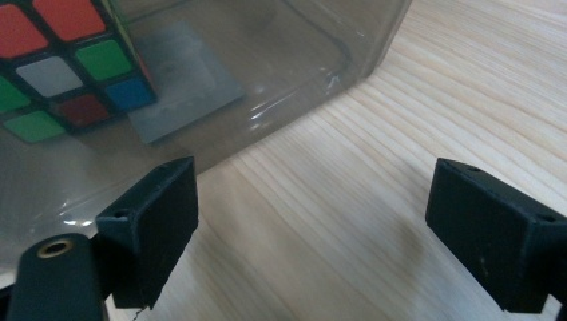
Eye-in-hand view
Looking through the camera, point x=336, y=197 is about 11 centimetres away.
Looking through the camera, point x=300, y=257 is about 10 centimetres away.
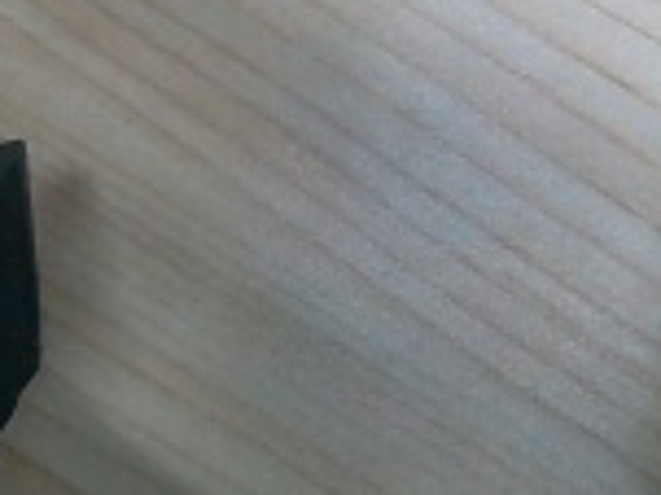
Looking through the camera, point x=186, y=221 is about 11 centimetres away.
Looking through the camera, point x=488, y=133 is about 11 centimetres away.
